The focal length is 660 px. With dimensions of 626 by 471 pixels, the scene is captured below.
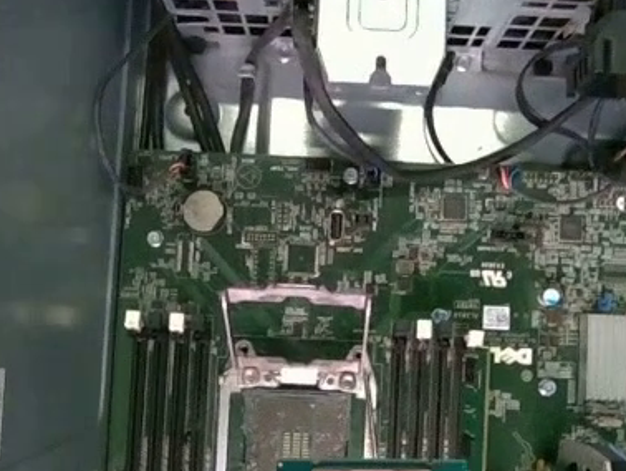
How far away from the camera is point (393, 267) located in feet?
1.053

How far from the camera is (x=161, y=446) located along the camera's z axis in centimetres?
31.0

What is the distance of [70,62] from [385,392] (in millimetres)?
198

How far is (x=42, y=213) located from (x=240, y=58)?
156 millimetres

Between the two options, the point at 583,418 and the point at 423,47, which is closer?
the point at 423,47

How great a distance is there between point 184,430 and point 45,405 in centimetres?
8.0

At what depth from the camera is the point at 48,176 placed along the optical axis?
24.0 cm

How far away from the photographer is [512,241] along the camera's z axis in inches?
12.56

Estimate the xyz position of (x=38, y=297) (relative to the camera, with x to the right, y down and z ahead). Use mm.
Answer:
(-98, 22, 237)

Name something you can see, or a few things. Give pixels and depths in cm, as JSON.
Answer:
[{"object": "cpu cover", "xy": [323, 297], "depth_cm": 31.9}]

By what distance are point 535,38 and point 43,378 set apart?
27.0cm

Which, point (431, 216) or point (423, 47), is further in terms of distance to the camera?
point (431, 216)

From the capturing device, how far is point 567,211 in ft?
1.056

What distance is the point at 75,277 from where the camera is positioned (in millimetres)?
275

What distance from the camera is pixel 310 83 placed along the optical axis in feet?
0.873

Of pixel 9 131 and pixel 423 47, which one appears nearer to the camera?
pixel 9 131

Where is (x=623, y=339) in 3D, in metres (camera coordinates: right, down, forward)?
(0.148, 0.049, 0.305)

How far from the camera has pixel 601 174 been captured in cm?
31.9
